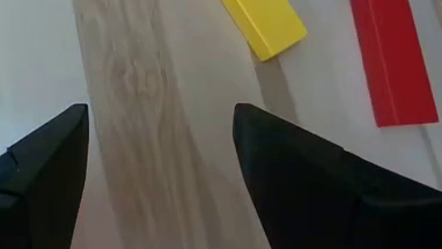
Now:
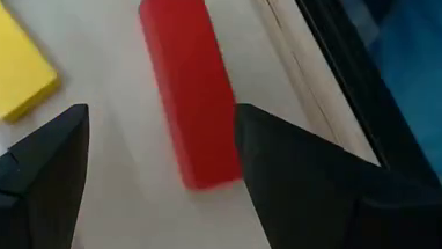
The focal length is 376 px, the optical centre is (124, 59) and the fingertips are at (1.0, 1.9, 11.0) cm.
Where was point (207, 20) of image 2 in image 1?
[410, 13]
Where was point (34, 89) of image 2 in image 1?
[295, 41]
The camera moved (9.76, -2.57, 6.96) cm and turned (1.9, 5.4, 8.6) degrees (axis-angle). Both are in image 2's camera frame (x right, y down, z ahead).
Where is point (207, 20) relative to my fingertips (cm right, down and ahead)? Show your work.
Same point in image 1: (410, 13)
Lens distortion: small
With the camera's turn undone = (410, 13) rotated by (-1.9, -5.4, -8.6) degrees = (348, -9)
Parallax in x = 348 - 207 = 141 px
Pixels from centre = 348 - 124 = 224 px
Depth = (focal length * move right - pixels from centre * move ahead) / parallax = (376 * 9.76 - 224 * 6.96) / 141 = (3669.76 - 1559.04) / 141 = 2110.72 / 141 = 15.0 cm
Right of the camera = (x - centre x) * depth / focal length = (207 - 124) * 15.0 / 376 = 3.3 cm
Down from the camera = (y - centre y) * depth / focal length = (20 - 59) * 15.0 / 376 = -1.6 cm
From the fingertips = (right, down, depth) - fingertips = (3.3, -1.6, 15.0) - (1.0, 1.9, 11.0) = (2.3, -3.5, 4.0) cm
Between the fingers? no
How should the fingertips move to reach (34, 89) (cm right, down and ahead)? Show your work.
Same point in image 1: (295, 41)
Lens distortion: small
With the camera's turn undone = (295, 41) rotated by (-1.9, -5.4, -8.6) degrees = (250, 32)
Parallax in x = 250 - 34 = 216 px
Pixels from centre = 250 - 124 = 126 px
Depth = (focal length * move right - pixels from centre * move ahead) / parallax = (376 * 9.76 - 126 * 6.96) / 216 = (3669.76 - 876.96) / 216 = 2792.8 / 216 = 12.9 cm
Right of the camera = (x - centre x) * depth / focal length = (34 - 124) * 12.9 / 376 = -3.1 cm
Down from the camera = (y - centre y) * depth / focal length = (89 - 59) * 12.9 / 376 = 1.0 cm
From the fingertips = (right, down, depth) - fingertips = (-3.1, 1.0, 12.9) - (1.0, 1.9, 11.0) = (-4.1, -0.9, 1.9) cm
Between the fingers? no
